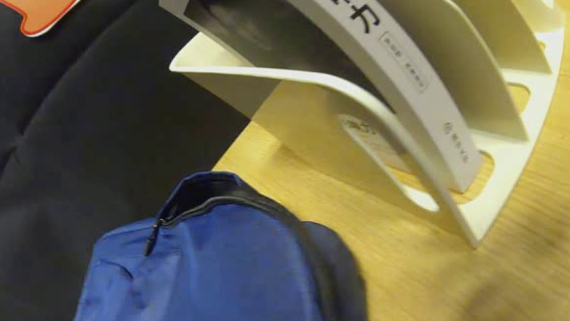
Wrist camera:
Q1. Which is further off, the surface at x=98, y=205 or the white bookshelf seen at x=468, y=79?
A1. the surface at x=98, y=205

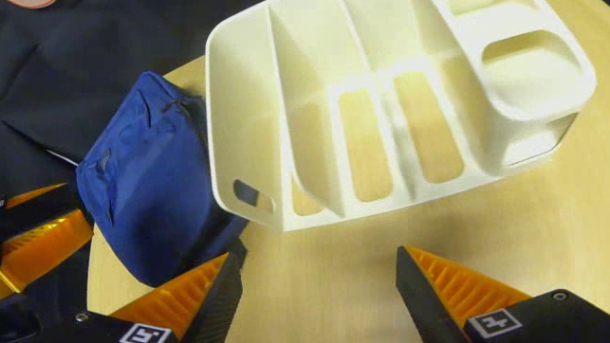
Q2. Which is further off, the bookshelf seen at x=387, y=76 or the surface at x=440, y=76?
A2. the bookshelf seen at x=387, y=76

